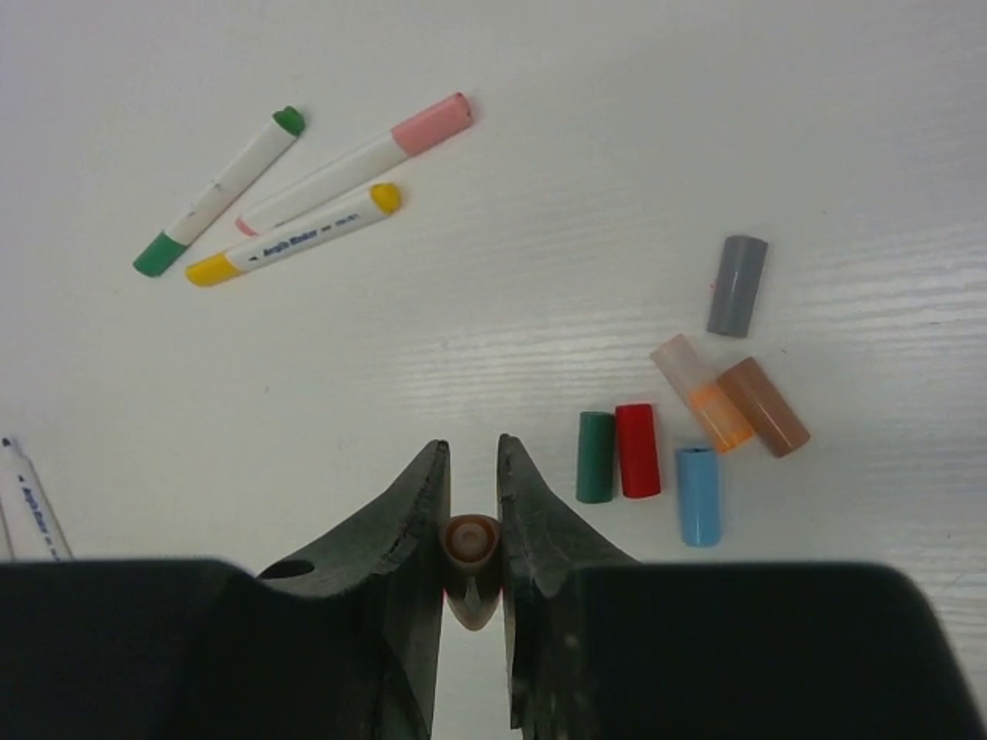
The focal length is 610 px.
How much more must the gripper move forward for its fingers to be level with the pink pen at [440, 122]? Answer in cm. A rough figure will do.
14
Which of the blue cap at [697, 466] and the green cap at [162, 250] sits nearer to my fingertips?
blue cap
am i left of the red cap at [636, 420]
(yes/no)
yes
how much further does the gripper need to advance to be level with the red cap at [636, 420]
Answer in cm. A rough figure will do.
3
If the gripper were to line up with the pink pen at [440, 122], would it shift left or right?
left
